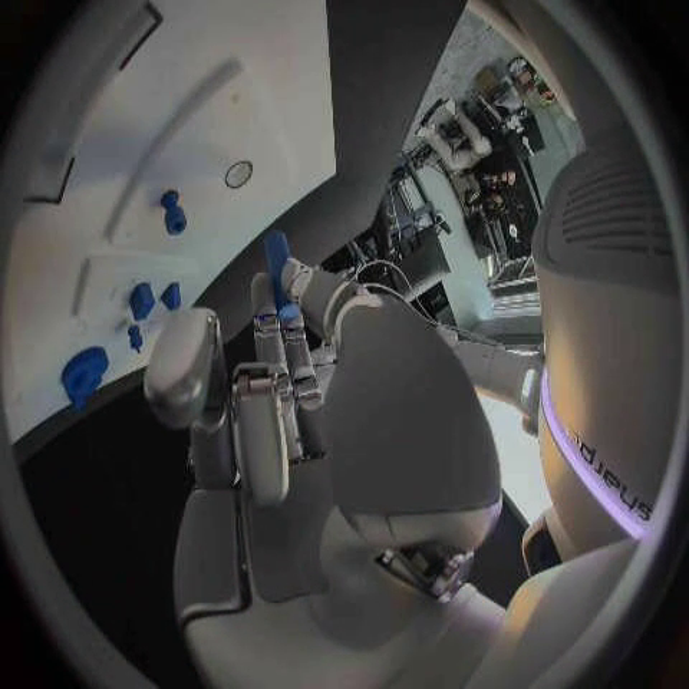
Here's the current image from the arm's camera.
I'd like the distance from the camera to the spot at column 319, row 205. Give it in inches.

10.0 in

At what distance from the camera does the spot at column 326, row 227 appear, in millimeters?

352 mm

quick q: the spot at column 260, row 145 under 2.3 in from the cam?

nope

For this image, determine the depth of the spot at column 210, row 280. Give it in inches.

8.3 in

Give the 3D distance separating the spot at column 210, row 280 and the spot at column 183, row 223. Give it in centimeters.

14.6 cm

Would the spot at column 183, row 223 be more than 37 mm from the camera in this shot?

yep

